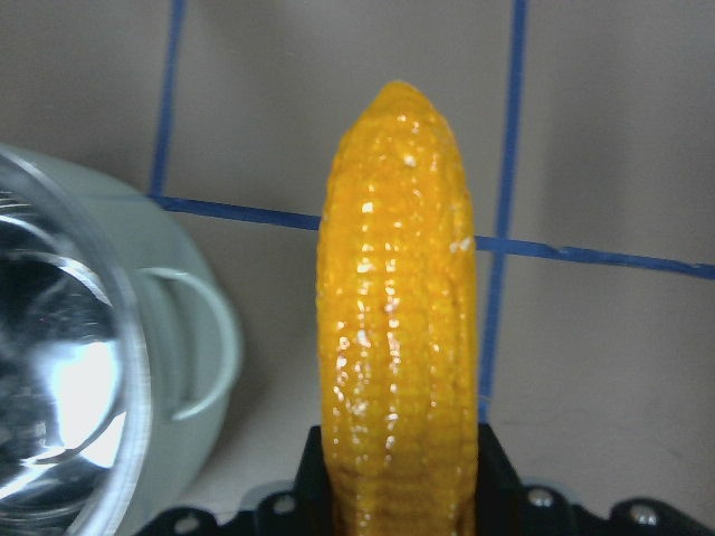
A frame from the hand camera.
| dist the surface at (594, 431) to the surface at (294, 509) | 29.6 centimetres. |
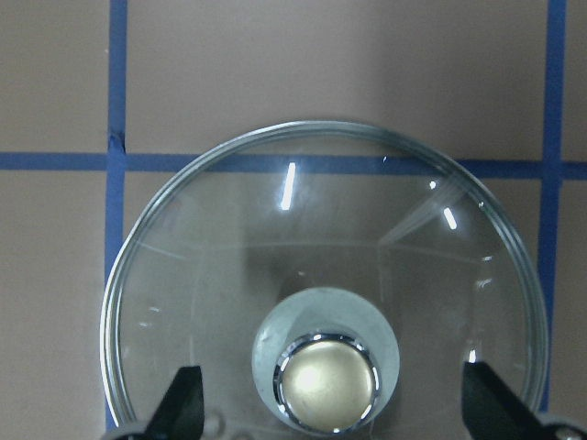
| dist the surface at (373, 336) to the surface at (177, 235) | 11.9 centimetres. |
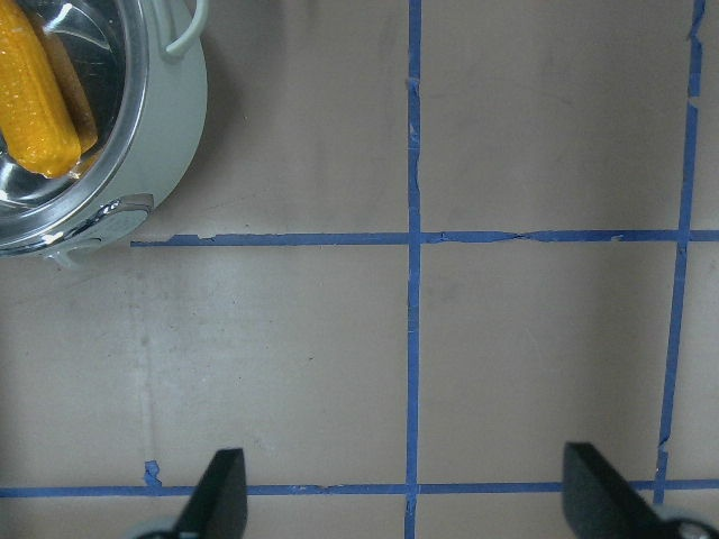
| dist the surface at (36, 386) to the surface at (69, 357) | 4.3 centimetres. |
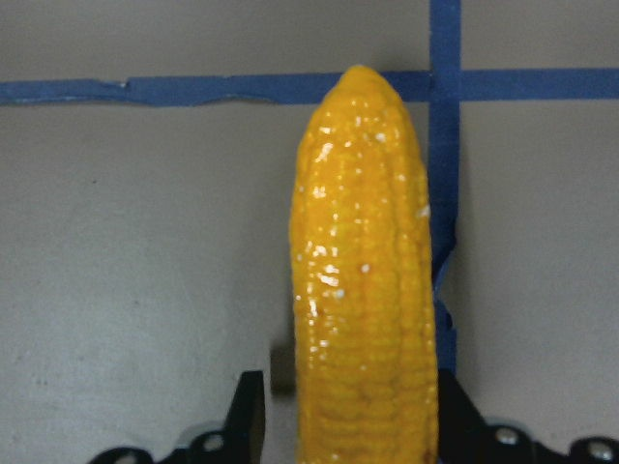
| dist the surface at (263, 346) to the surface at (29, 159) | 10.4 centimetres. |
